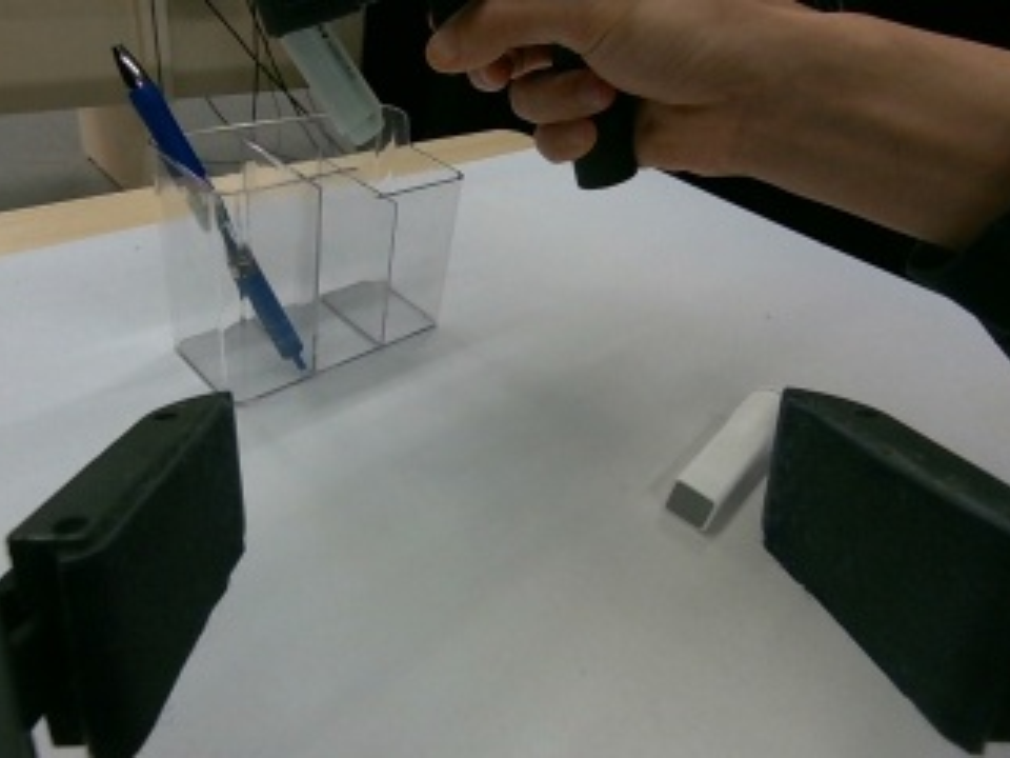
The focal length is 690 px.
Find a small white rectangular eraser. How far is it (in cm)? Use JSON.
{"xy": [727, 465], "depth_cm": 28.6}
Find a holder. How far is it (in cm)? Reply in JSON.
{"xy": [342, 213], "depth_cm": 28.2}
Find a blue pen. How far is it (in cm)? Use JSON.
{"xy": [146, 99], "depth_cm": 25.9}
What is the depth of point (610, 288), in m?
0.440
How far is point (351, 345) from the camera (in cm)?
33.3
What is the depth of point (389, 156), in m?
0.343
